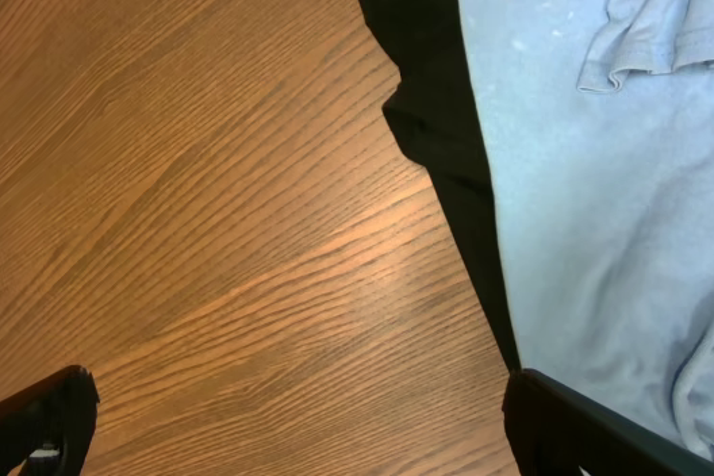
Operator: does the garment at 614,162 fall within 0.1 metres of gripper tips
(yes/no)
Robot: no
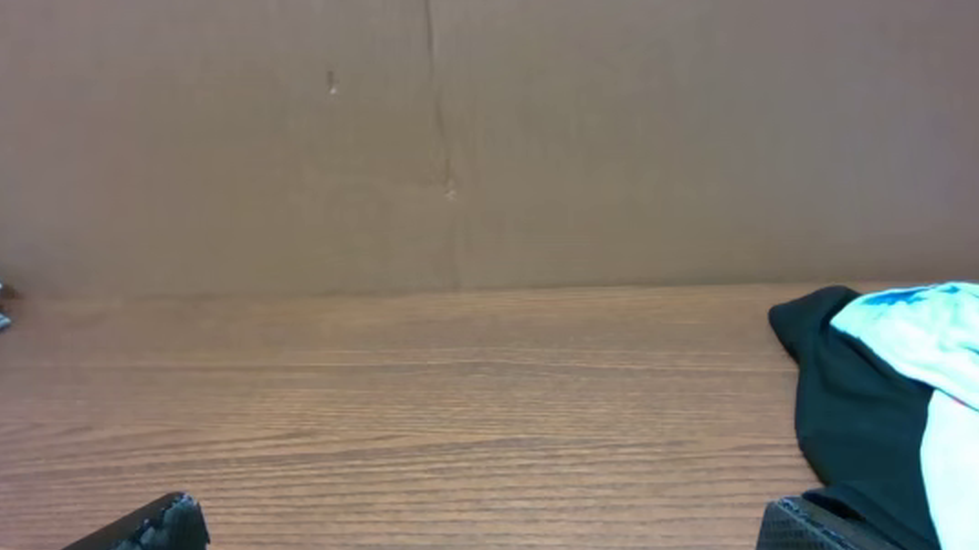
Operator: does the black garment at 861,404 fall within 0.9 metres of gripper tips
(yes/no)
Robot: yes
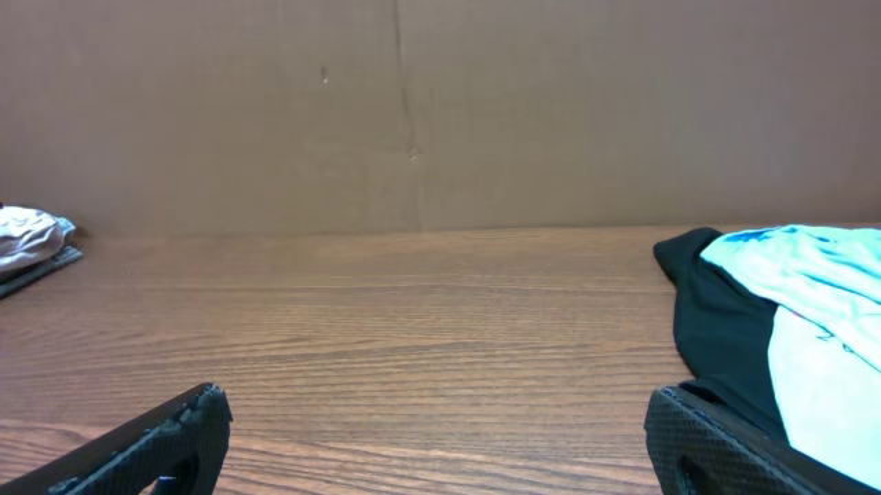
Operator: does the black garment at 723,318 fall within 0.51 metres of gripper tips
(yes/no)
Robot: yes
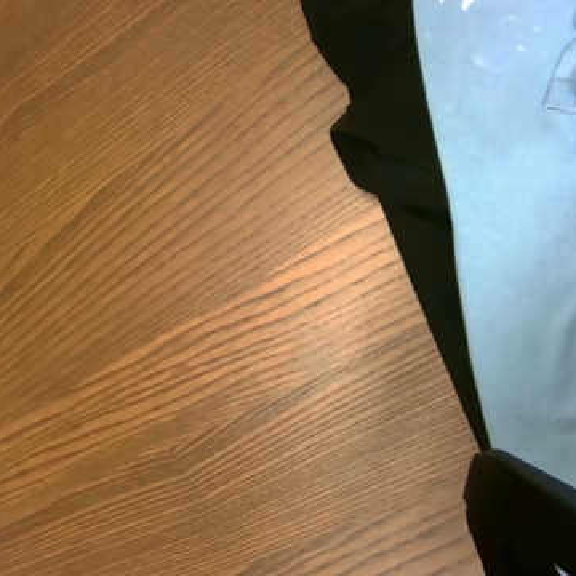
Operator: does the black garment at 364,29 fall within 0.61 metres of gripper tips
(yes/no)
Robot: yes
